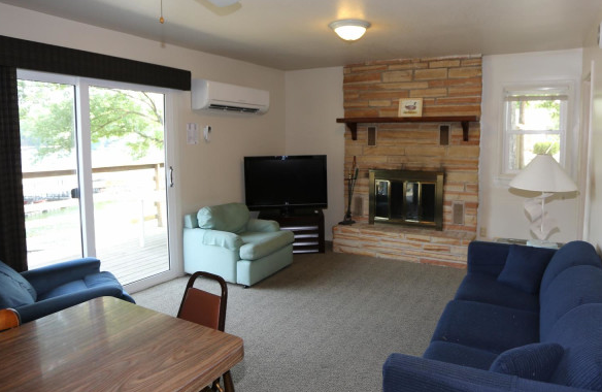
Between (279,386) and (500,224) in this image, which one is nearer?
(279,386)

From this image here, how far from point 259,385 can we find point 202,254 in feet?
7.05

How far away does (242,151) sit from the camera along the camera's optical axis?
5.51 m

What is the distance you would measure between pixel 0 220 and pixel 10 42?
1.28 m

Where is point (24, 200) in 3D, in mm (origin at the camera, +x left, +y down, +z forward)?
(2143, 27, 3462)

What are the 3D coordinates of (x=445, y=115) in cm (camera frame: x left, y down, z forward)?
(-180, -101, 490)

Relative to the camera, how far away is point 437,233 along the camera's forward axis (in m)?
4.98

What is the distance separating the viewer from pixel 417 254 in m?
4.95

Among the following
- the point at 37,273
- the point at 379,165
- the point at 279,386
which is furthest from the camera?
the point at 379,165

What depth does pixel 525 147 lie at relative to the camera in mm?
4676

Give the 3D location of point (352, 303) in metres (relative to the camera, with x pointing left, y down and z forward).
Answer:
(-0.48, 0.99, 3.83)

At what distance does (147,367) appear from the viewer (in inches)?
63.4

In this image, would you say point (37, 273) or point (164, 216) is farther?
point (164, 216)

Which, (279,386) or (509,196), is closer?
(279,386)

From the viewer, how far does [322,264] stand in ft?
16.5

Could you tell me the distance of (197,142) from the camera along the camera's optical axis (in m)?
4.84

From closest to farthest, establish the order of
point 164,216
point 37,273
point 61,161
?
point 37,273 < point 61,161 < point 164,216

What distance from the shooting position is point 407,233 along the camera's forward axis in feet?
16.5

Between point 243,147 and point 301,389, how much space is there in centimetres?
354

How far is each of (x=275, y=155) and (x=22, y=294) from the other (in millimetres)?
3605

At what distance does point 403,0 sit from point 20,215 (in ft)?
10.7

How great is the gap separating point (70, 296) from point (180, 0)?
6.74ft

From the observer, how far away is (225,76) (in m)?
5.13
